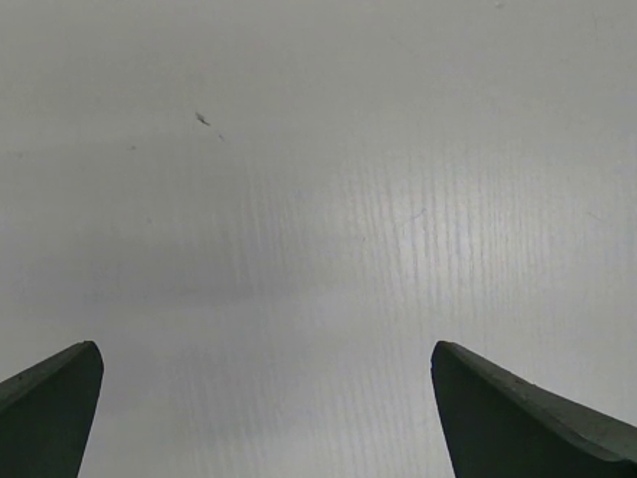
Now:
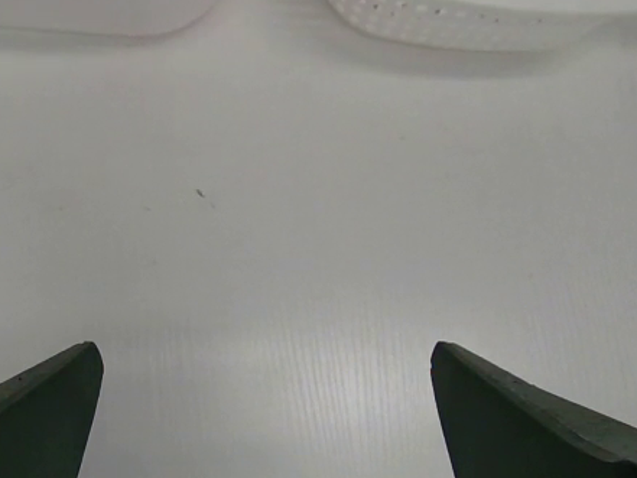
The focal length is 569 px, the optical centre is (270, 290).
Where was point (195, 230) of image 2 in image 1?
[198, 172]
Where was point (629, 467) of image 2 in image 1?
on the gripper
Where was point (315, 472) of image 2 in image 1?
[367, 473]
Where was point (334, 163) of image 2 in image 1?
[391, 57]
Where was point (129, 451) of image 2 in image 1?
[141, 453]
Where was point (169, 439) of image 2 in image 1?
[187, 439]
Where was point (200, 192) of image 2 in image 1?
[200, 117]
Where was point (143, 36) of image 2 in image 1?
out of view
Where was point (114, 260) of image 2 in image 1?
[97, 221]
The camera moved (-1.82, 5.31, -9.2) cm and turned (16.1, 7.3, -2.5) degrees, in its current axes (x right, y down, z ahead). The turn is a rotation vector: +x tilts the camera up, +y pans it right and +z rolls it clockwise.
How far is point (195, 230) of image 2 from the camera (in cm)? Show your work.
In image 1: (198, 172)
Lens distortion: small
Without the rotation = (198, 172) rotated by (-16.1, -7.3, 2.5) degrees = (126, 328)
Shift in y = 328 - 230 = 98 px
Pixels from centre = 328 - 290 = 38 px
Depth = (focal length * move down - pixels from centre * move ahead) / shift = (569 * 5.31 - 38 * (-9.2)) / 98 = (3021.39 - (-349.6)) / 98 = 3370.99 / 98 = 34.4 cm
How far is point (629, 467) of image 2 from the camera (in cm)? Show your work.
In image 1: it moves with the camera, so can't triangulate
Depth ≈ 7.0 cm
